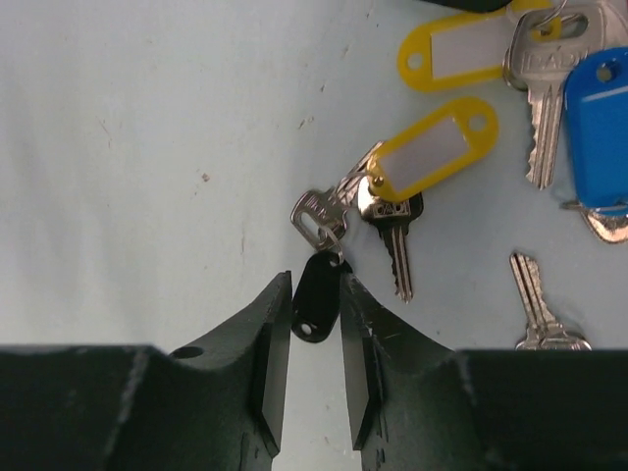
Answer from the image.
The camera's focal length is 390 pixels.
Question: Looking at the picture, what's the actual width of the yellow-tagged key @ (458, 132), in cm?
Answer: 2.2 centimeters

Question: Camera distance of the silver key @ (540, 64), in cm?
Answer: 11.6 centimeters

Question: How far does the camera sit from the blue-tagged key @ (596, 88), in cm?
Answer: 10.9 centimeters

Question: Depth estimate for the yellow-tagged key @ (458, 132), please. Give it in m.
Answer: 0.131 meters

